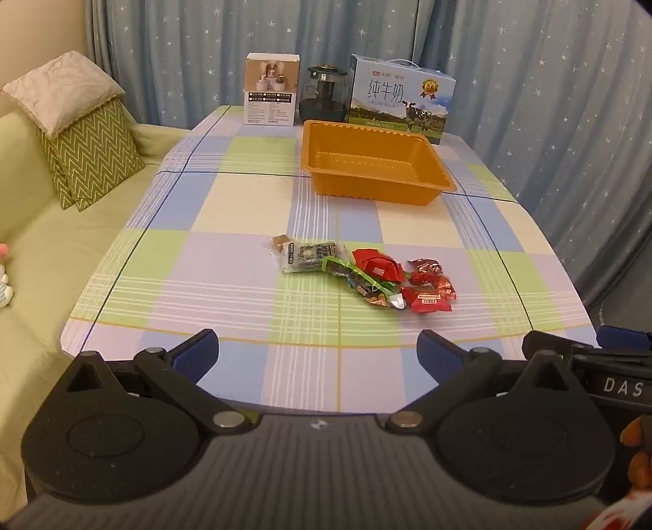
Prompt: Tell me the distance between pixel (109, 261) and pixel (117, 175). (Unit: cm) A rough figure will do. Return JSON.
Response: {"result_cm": 93}

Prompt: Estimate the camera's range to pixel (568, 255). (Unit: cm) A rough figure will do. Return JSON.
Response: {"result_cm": 102}

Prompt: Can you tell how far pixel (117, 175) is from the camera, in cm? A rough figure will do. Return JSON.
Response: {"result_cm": 104}

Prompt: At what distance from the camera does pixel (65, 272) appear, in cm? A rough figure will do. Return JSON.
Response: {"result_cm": 72}

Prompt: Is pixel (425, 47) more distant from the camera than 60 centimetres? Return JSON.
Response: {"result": true}

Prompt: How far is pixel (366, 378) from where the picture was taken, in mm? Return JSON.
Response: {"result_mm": 304}

